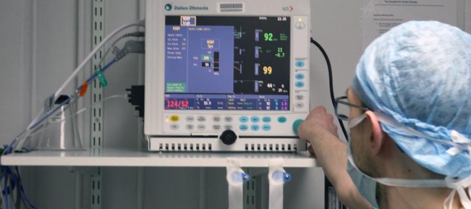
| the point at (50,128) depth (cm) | 145 |
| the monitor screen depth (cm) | 139 |
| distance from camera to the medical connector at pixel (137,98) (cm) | 142 |
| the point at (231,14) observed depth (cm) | 140 |
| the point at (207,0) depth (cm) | 140 |
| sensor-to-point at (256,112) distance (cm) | 139 |
